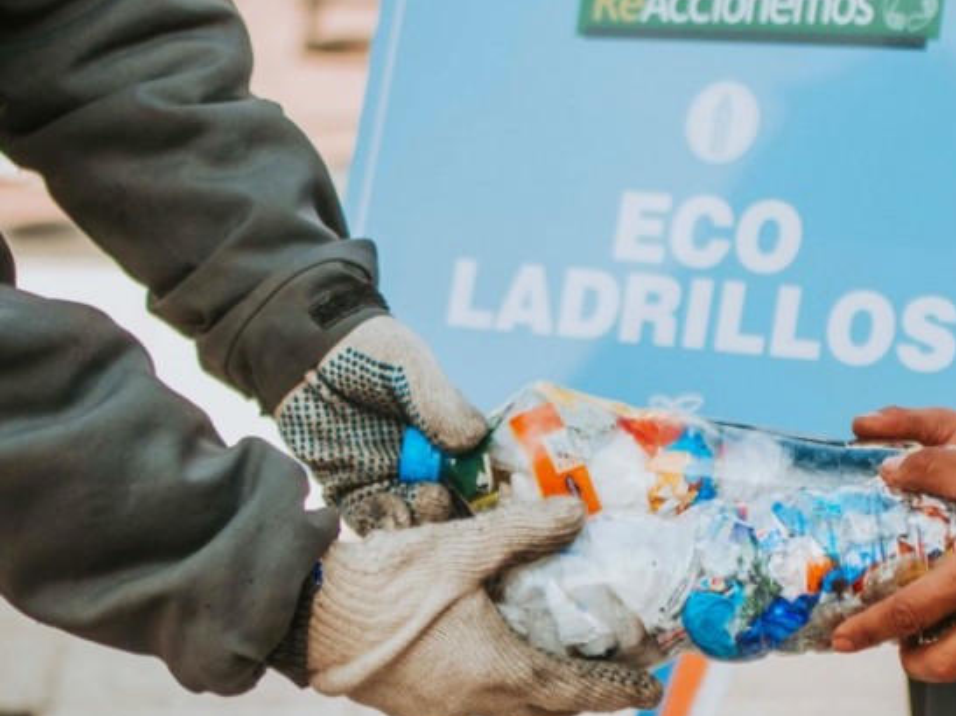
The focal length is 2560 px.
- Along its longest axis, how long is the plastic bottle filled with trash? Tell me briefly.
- close to 30 cm
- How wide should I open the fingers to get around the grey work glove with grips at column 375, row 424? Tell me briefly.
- Around 12 cm, I'd say.
